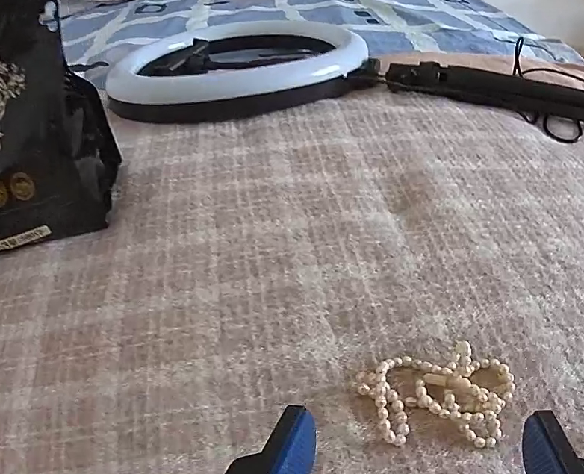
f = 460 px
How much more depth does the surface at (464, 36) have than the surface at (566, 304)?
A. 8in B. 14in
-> B
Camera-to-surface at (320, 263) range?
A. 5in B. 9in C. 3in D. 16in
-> B
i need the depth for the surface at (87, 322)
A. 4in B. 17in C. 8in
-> C
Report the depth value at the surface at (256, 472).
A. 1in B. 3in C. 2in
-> B
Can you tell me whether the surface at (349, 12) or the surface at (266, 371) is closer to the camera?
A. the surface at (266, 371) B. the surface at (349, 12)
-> A
